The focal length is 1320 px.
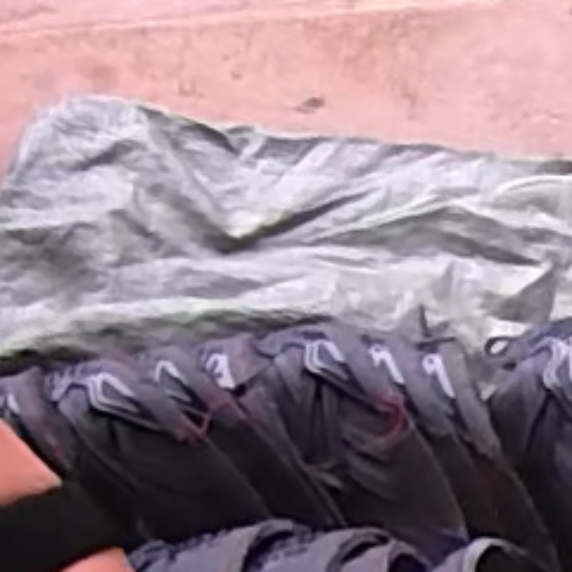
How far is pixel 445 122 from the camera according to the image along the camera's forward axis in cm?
120.6

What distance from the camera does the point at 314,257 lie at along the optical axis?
1.071 metres

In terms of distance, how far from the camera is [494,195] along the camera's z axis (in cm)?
111.5

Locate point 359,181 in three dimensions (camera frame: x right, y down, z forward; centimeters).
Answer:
(6.4, -9.1, 114.7)

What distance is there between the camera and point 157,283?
1021 millimetres

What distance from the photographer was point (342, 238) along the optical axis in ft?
3.595

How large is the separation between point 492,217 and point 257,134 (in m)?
0.228

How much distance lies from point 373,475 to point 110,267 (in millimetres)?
317

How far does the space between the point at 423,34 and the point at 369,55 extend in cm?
6.7

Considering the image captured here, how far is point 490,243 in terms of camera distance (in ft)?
3.515

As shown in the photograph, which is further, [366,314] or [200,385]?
[366,314]

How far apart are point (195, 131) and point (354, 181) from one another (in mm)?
146

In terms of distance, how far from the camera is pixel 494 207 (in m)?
1.094

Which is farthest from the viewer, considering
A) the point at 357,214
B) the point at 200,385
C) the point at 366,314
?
the point at 357,214

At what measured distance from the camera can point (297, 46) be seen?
4.218ft

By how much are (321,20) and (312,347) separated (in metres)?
0.569

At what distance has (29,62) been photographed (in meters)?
1.272

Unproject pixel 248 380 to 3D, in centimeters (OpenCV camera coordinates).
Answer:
(-2.3, 5.8, 83.0)

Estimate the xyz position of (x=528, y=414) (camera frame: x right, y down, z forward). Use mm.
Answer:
(155, 82, 847)

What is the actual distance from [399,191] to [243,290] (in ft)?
0.646

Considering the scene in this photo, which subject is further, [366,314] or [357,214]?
[357,214]

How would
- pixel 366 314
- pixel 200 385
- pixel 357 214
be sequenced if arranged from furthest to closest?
pixel 357 214 → pixel 366 314 → pixel 200 385
